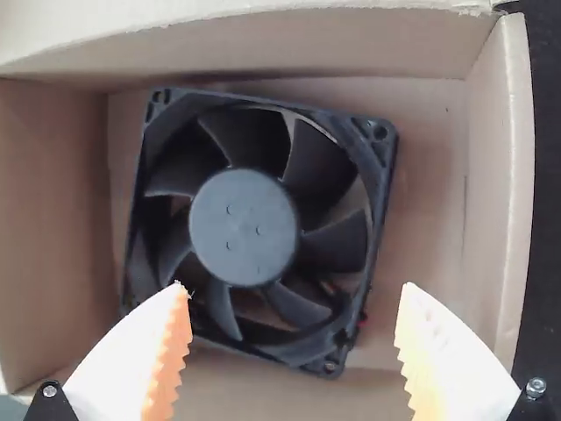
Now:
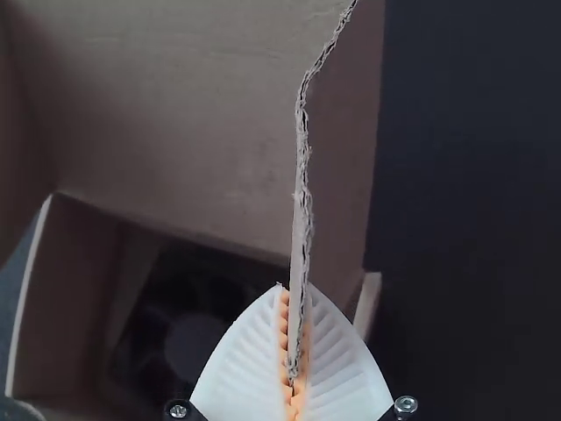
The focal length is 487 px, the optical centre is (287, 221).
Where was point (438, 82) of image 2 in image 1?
out of view
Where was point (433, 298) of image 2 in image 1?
[548, 84]
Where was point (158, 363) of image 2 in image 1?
[195, 265]
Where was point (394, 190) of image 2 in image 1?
out of view
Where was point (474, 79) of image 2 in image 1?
out of view
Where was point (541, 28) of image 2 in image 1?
out of view
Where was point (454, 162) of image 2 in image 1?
out of view
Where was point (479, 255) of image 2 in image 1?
out of view
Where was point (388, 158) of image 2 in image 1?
out of view
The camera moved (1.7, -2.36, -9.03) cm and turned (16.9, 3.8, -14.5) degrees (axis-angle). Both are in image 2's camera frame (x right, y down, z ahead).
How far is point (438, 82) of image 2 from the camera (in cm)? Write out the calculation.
Match in image 1: out of view, so can't triangulate
Estimated depth ≈ 29.9 cm
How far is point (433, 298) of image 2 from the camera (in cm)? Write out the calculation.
Match in image 1: (548, 84)
Lens distortion: too large to triangulate
Estimated depth ≈ 26.7 cm
